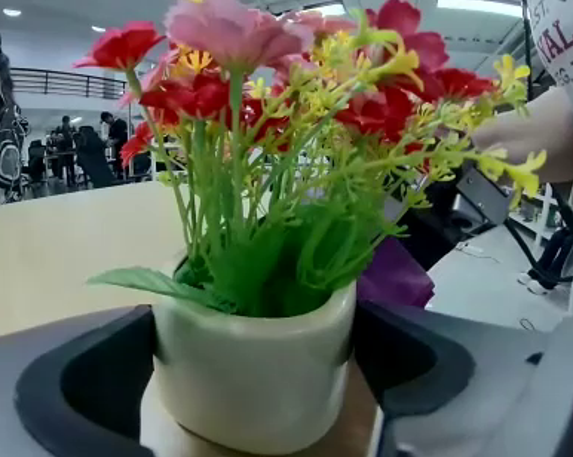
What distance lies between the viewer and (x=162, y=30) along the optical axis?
227.1 centimetres

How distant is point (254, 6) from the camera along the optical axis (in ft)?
6.110

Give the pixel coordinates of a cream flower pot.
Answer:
(251, 367)

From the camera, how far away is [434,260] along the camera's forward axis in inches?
8.04

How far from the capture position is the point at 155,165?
234.8 centimetres
